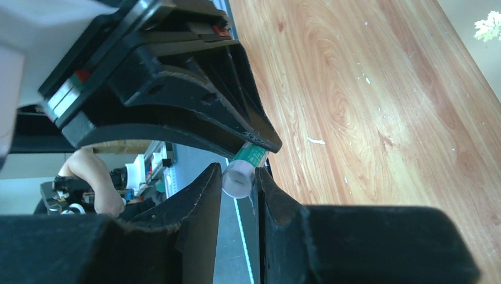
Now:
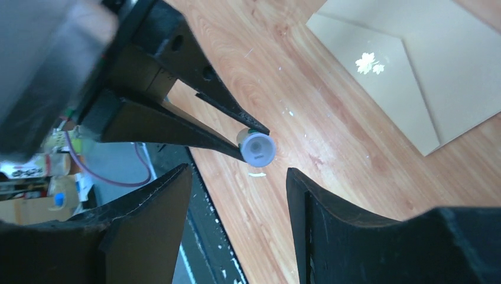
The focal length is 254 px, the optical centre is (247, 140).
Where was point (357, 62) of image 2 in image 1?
[477, 23]
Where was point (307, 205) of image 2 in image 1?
on the gripper
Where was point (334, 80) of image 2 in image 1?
[435, 46]
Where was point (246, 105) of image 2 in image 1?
[318, 64]
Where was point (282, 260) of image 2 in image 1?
hidden
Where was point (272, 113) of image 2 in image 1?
[345, 77]
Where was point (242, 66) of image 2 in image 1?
[321, 16]
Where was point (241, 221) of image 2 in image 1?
[291, 183]
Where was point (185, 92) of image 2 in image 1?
[257, 39]
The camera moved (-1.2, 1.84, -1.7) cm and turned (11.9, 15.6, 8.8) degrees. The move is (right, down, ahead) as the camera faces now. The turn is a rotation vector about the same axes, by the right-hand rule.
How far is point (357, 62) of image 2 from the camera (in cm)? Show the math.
In image 1: (477, 23)
Lens distortion: small
With the camera's turn undone = (477, 23) rotated by (-11.9, -15.6, -8.8) degrees = (352, 74)
Disparity in y = 74 - 62 = 12 px
Pixels from centre = 74 - 140 = -66 px
Depth = (focal length * move down - pixels from centre * move ahead) / disparity = (254 * 1.84 - (-66) * (-1.7)) / 12 = (467.36 - 112.2) / 12 = 355.16 / 12 = 29.6 cm
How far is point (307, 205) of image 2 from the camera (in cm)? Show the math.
In image 1: it moves with the camera, so can't triangulate
Depth: about 9.3 cm
